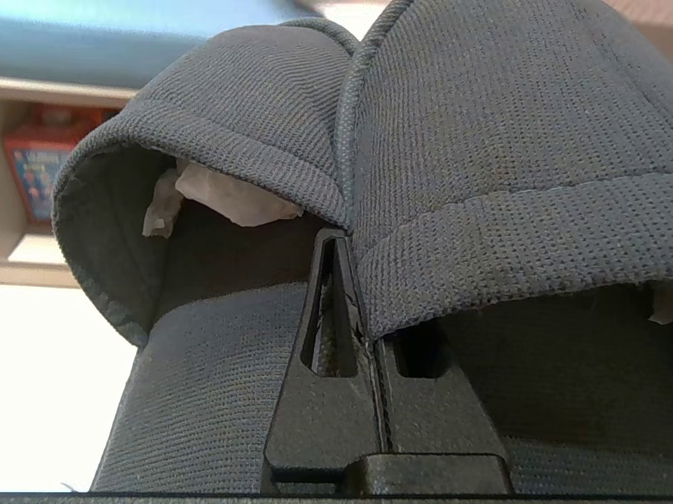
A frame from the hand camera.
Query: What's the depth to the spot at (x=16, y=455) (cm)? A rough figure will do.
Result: I'd say 66 cm.
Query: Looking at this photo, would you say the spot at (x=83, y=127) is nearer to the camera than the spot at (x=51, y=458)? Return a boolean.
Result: False
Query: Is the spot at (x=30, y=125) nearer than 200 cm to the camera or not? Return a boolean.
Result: True
